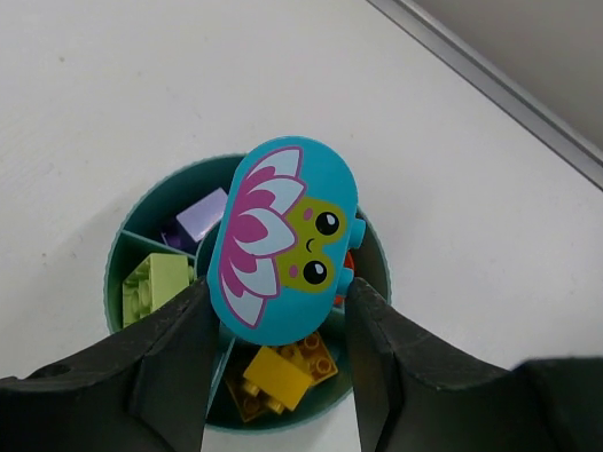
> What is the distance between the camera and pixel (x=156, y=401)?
83 mm.
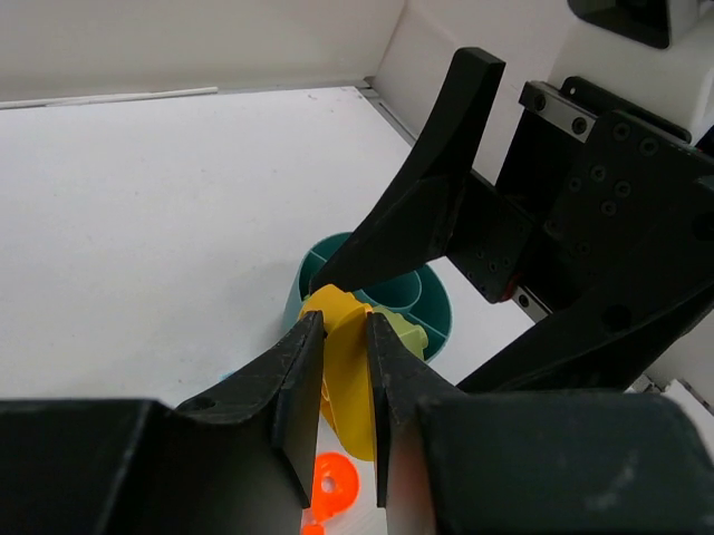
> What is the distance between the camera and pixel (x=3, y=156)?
455 mm.
